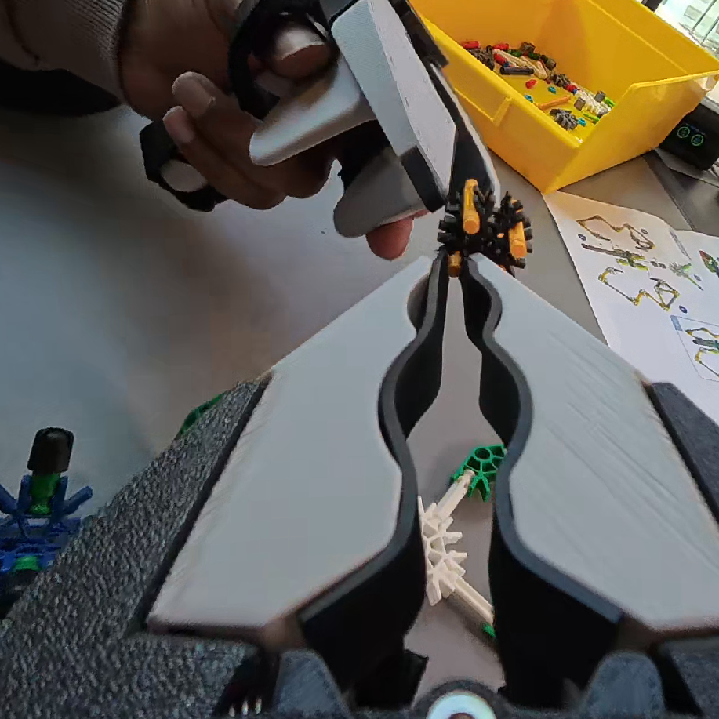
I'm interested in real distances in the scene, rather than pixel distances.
Prompt: how far is it the spot at (x=531, y=155) to the spot at (x=26, y=583)
Response: ~0.402 m.

Prompt: Is it the spot at (x=390, y=214) or the spot at (x=704, y=561) that's closer to the camera?
Response: The spot at (x=704, y=561).

Prompt: If you measured straight from the spot at (x=561, y=520) to the spot at (x=665, y=114) with a ruler, what would you get?
Response: ~0.559 m.

Prompt: Say the depth of the spot at (x=531, y=155).
Response: ~0.442 m.

Prompt: Can you see whether the spot at (x=312, y=607) or the spot at (x=26, y=583) is farther from the camera?
Response: The spot at (x=26, y=583).

